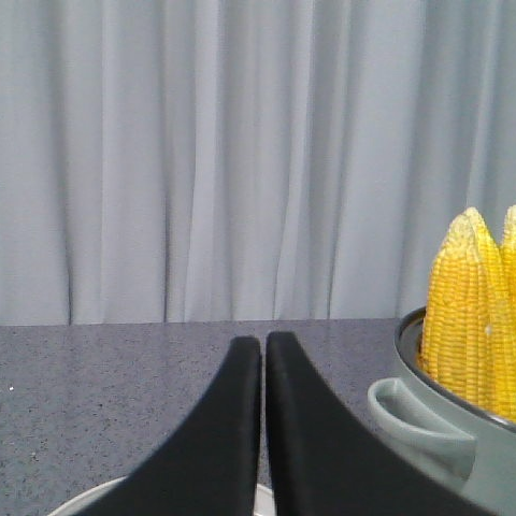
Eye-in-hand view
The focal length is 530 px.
If you counted objects on each side of the photo's vertical midline, which side's count, left or right, would leave out the corn at pixel <502, 317>?
=> left
Would the pot at pixel <444, 431> be cut away before the middle if you cropped the photo bit by bit from its right side?
=> yes
